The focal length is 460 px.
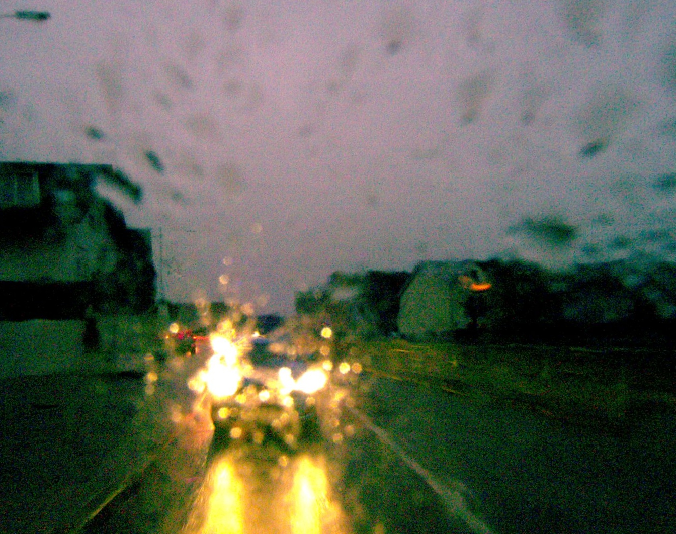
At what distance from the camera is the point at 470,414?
9.42 metres

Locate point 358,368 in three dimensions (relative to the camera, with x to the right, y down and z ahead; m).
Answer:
(0.87, 4.56, 20.41)

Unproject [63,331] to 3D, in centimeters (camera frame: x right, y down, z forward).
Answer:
(-1033, 233, 1590)

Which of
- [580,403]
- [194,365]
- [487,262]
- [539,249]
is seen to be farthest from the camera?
[487,262]

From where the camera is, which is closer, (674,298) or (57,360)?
(57,360)

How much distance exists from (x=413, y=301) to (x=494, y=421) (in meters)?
47.7

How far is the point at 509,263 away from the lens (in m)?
45.0

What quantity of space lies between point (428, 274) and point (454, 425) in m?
46.0

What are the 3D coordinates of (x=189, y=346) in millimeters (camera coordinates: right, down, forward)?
(-12857, 6796, 37820)

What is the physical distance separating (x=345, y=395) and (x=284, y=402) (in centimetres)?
537

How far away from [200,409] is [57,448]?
4.26 m

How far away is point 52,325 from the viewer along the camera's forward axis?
15.8 meters

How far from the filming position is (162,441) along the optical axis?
22.7 feet

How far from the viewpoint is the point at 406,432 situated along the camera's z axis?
7.65 metres

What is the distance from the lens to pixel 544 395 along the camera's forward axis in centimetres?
985

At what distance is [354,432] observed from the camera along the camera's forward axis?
753cm

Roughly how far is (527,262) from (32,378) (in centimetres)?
4060

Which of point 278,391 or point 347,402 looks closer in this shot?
point 278,391

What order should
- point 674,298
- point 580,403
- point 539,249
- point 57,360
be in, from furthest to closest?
point 674,298 > point 539,249 > point 57,360 > point 580,403

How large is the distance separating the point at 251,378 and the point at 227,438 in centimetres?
102

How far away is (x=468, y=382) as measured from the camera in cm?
1296

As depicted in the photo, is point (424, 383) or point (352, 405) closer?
point (352, 405)

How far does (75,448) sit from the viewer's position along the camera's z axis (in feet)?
20.4
